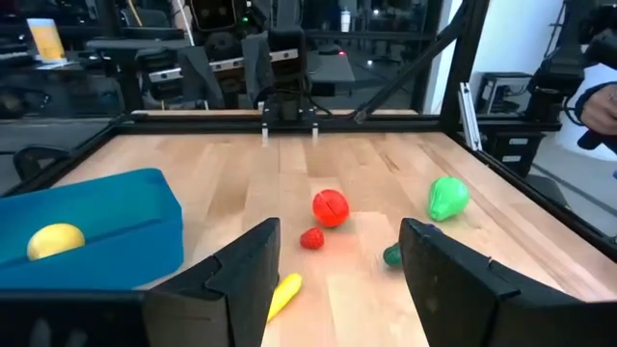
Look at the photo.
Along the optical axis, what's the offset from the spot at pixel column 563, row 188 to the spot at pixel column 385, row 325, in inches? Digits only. -78.8
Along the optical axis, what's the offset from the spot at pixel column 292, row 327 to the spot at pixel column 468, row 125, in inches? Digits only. 14.7
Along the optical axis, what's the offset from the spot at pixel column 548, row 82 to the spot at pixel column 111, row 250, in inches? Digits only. -16.3
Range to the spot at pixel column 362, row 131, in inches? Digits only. 27.2
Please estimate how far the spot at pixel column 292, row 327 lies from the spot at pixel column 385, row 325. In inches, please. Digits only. 3.1
